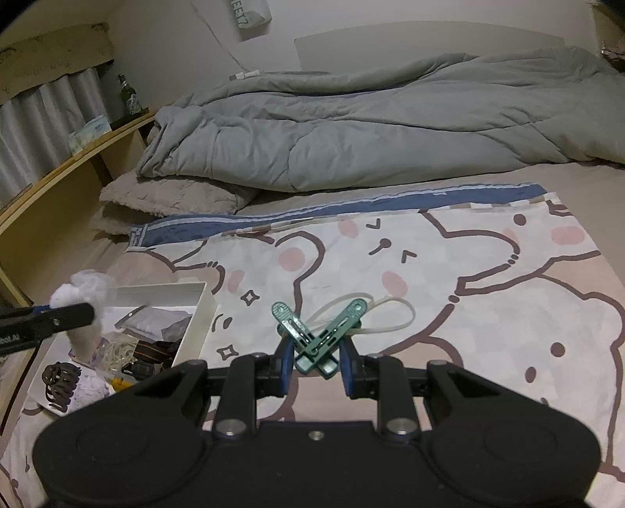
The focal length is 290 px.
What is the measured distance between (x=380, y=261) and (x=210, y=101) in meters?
0.781

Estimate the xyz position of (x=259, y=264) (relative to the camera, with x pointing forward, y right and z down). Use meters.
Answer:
(0.488, -0.101, -0.012)

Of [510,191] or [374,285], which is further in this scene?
[510,191]

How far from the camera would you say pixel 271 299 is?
1.412 ft

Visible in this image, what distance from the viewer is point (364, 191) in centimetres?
64.5

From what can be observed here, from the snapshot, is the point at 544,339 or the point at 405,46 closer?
the point at 544,339

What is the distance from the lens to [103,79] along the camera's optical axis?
89.8cm

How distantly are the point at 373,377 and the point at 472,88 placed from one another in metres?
0.827

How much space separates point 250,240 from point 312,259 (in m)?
0.146

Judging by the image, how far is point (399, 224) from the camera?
1.494ft

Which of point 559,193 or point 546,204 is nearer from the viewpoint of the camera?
point 546,204

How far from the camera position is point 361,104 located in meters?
0.672

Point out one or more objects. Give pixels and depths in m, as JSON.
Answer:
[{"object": "sheet", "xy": [488, 293], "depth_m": 0.333}, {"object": "box", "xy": [195, 328], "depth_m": 0.386}, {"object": "grey pouch", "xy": [154, 322], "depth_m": 0.409}, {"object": "wad", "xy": [84, 297], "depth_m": 0.183}]

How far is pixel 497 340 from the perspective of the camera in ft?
0.926

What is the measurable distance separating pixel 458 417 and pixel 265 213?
2.170ft

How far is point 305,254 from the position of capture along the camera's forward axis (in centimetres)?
46.7

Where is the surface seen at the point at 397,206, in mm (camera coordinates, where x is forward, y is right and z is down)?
(496, 140, -115)

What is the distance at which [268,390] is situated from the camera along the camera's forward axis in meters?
0.094
